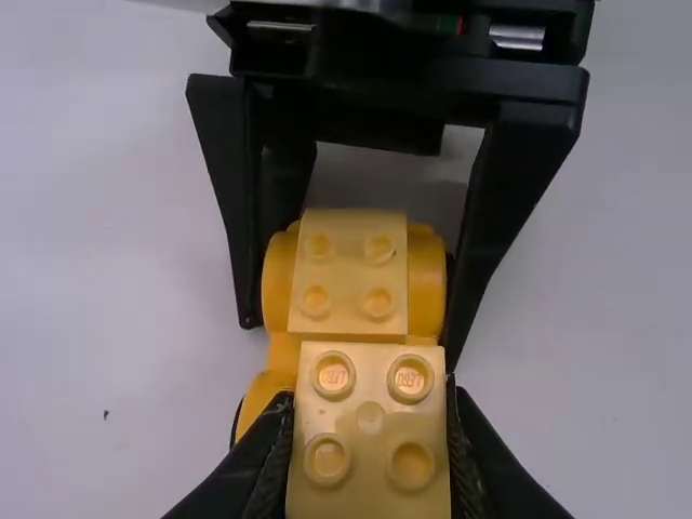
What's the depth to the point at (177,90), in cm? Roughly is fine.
22
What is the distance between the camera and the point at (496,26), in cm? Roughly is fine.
10
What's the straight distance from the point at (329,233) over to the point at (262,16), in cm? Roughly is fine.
6
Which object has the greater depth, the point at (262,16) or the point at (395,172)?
point at (395,172)
